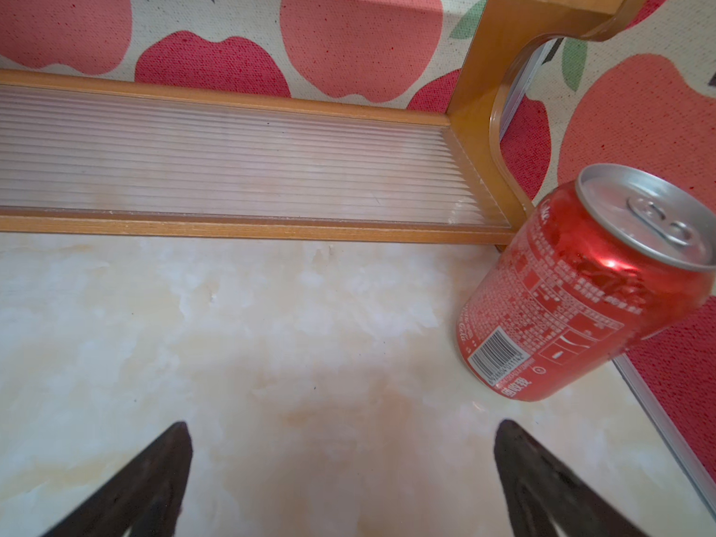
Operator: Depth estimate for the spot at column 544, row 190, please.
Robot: The spot at column 544, row 190 has a depth from the camera of 37.1 cm.
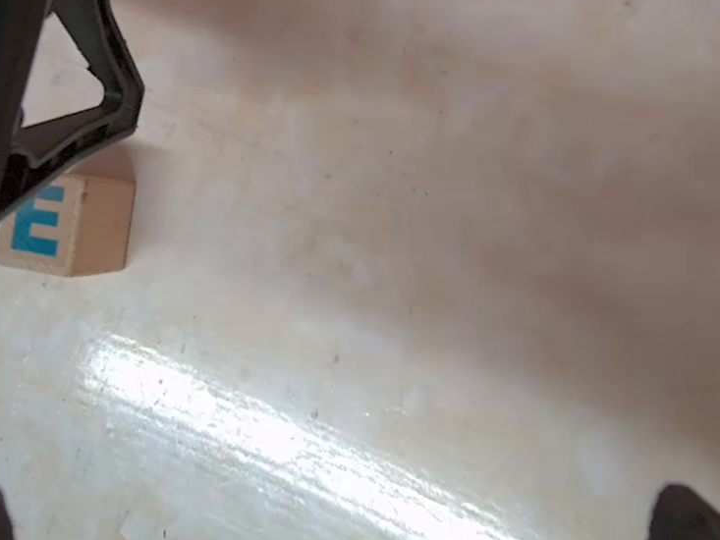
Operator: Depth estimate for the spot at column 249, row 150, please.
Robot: The spot at column 249, row 150 has a depth from the camera of 21.6 cm.
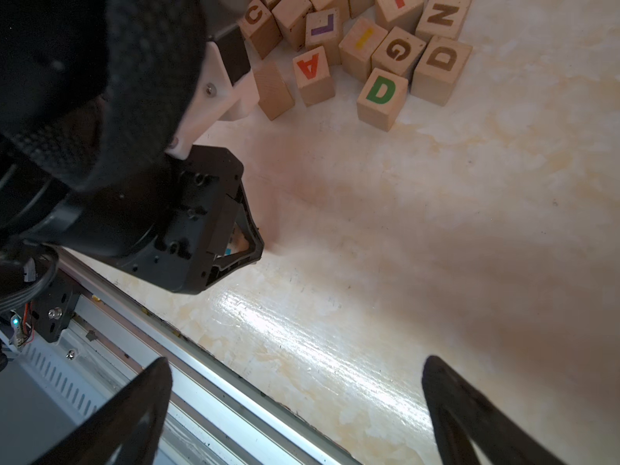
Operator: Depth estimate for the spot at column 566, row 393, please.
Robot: The spot at column 566, row 393 has a depth from the camera of 18.6 cm.
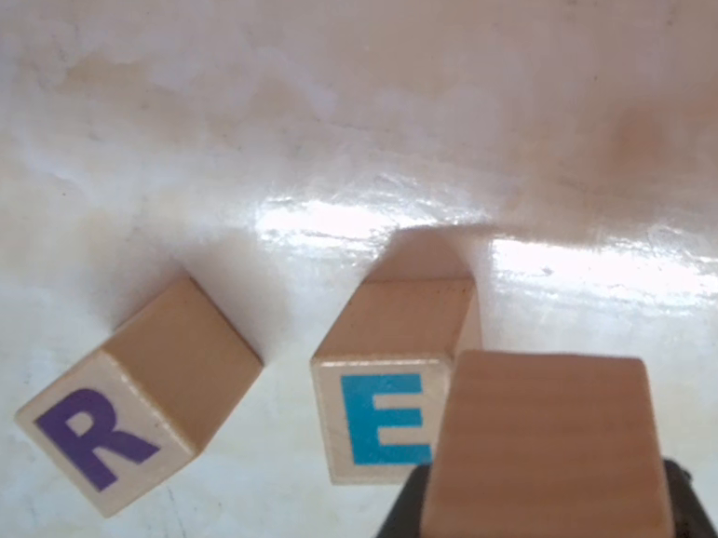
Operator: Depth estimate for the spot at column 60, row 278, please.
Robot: The spot at column 60, row 278 has a depth from the camera of 18.4 cm.
